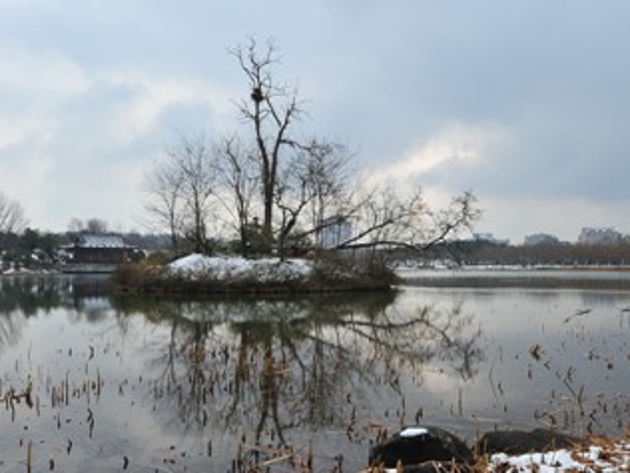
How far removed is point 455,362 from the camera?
579 inches

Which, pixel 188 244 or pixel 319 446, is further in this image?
pixel 188 244

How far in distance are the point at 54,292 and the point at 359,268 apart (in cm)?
2693

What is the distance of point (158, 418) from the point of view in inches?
403

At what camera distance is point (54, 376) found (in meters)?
13.9

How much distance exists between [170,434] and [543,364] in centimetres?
891

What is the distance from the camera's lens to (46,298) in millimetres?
43035

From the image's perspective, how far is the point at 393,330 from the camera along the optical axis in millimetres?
21220

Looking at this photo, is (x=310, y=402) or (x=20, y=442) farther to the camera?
(x=310, y=402)

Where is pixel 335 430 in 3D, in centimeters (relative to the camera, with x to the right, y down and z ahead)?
(33, 298, 930)

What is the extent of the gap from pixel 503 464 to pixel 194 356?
10.4 meters

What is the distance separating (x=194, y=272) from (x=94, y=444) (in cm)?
2951

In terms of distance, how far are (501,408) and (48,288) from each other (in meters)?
55.7

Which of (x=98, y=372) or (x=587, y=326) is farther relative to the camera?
(x=587, y=326)

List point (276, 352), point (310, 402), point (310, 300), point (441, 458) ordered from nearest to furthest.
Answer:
point (441, 458), point (310, 402), point (276, 352), point (310, 300)

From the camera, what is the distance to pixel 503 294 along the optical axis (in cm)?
3990

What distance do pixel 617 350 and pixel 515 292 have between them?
26.9 meters

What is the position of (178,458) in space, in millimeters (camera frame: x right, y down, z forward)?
(-1813, 2970, 8174)

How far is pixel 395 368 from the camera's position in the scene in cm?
1415

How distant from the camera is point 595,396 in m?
11.0

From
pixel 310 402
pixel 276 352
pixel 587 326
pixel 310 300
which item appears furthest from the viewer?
pixel 310 300

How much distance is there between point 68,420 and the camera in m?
10.3

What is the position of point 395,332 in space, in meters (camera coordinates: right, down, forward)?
(2.77, 3.30, 20.66)
